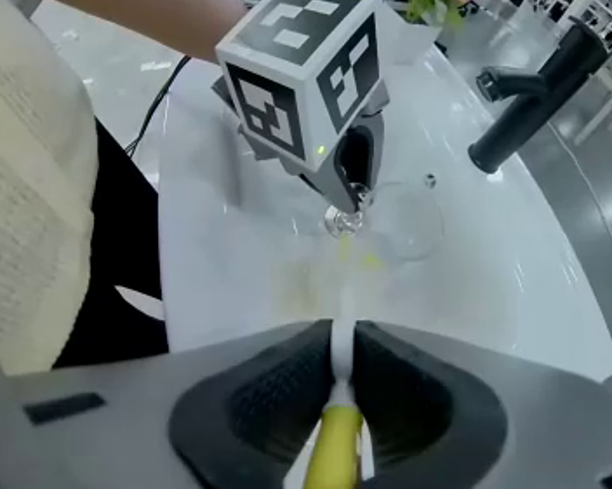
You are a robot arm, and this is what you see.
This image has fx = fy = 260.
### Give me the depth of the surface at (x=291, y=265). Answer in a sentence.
The depth is 21.4 centimeters.

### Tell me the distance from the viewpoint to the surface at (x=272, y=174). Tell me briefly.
23.8 centimeters.

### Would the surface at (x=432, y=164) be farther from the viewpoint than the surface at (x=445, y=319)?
yes

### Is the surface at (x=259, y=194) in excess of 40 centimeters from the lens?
no

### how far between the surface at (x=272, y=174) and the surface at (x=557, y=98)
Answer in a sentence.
It's about 27.9 centimeters.

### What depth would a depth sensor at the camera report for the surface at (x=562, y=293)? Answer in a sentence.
It's roughly 20.8 centimeters from the lens.

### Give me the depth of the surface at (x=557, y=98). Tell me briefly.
About 14.5 centimeters from the camera.

